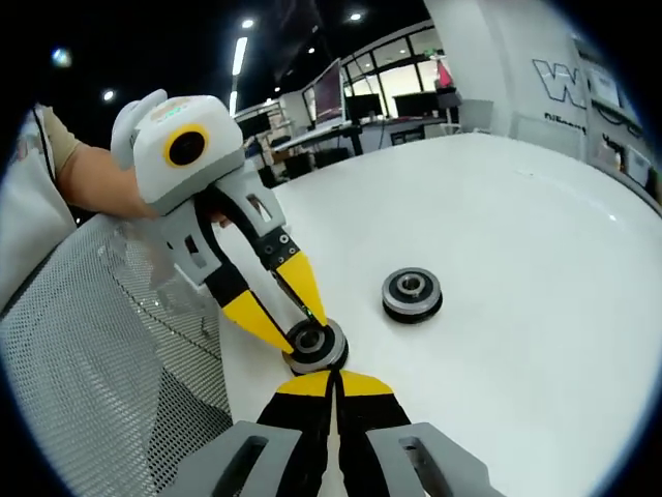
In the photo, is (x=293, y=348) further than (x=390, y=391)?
Yes

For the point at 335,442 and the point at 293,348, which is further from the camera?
the point at 293,348

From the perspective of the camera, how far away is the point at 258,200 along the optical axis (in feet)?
0.442

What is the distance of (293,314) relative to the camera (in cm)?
18.1

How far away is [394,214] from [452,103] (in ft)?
7.648

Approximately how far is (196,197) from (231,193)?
0.025 meters

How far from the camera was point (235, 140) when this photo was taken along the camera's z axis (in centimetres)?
9.2

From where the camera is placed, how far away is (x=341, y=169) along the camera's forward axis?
1.722 ft

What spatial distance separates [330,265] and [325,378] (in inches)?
5.37

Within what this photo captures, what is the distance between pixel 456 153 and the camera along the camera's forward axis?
1.520 feet

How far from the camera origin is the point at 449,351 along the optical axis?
11.8cm

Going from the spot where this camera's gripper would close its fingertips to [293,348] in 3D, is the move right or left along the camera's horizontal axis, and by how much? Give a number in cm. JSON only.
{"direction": "left", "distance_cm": 3.0}

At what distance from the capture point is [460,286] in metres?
0.155

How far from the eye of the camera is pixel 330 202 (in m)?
0.358

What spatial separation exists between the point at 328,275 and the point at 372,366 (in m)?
0.102

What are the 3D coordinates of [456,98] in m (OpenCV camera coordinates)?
(1.259, -1.669, 1.504)

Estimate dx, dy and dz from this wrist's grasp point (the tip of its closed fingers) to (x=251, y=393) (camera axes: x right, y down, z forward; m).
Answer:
(-0.062, 0.032, 0.002)

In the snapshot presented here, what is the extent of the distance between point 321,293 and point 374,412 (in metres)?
0.134

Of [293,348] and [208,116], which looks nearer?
[208,116]

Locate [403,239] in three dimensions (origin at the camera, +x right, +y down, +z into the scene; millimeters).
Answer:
(74, -23, 223)

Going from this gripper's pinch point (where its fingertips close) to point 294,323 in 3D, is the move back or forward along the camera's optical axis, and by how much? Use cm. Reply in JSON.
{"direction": "forward", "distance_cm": 4.7}

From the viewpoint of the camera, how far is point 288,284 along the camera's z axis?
0.432 feet

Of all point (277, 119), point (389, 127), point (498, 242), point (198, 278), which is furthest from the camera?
point (277, 119)

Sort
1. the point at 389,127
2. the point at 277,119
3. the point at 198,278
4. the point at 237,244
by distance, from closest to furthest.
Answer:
the point at 198,278, the point at 237,244, the point at 389,127, the point at 277,119

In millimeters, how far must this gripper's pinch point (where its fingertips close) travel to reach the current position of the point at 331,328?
22

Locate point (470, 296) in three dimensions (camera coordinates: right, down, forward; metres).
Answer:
(0.105, 0.027, 0.144)

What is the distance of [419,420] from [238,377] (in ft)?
0.429
